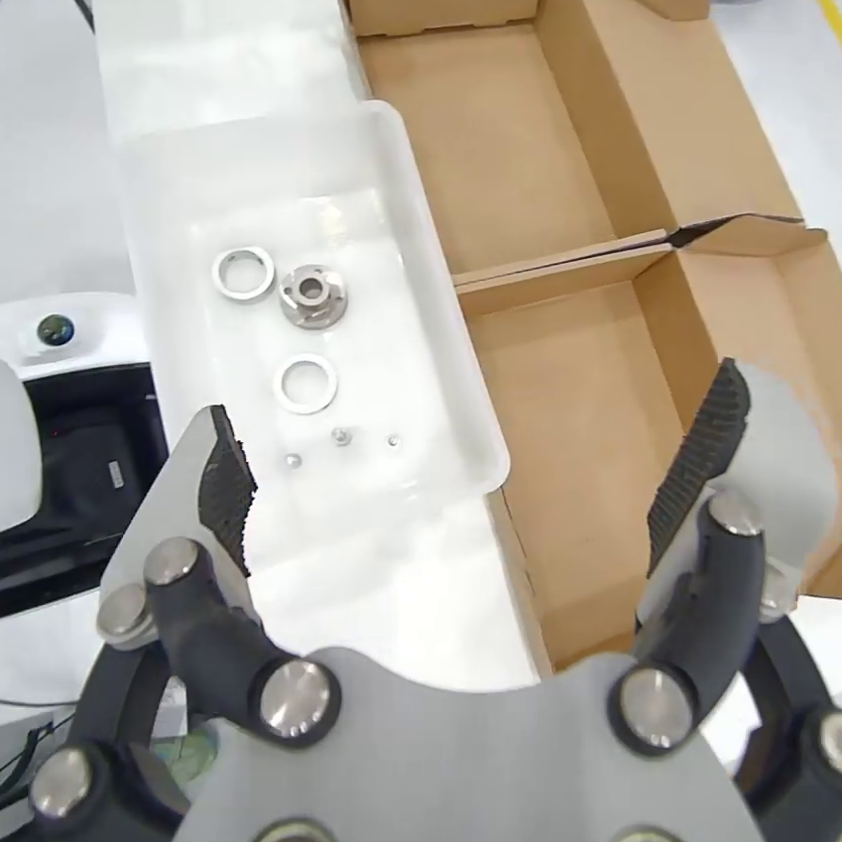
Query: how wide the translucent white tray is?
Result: 0.196 m
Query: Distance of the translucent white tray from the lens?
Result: 0.433 m
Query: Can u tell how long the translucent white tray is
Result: 0.318 m
